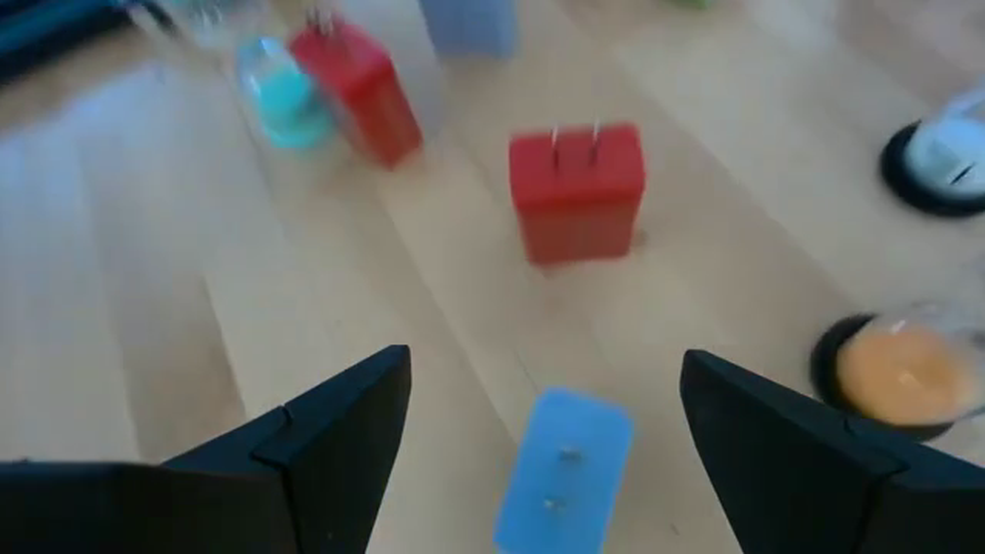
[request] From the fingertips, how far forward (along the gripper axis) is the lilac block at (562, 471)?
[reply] 1.2 cm
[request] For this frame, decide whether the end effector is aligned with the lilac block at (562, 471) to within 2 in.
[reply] yes
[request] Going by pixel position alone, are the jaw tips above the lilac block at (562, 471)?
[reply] yes
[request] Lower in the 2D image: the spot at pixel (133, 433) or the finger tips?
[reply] the spot at pixel (133, 433)
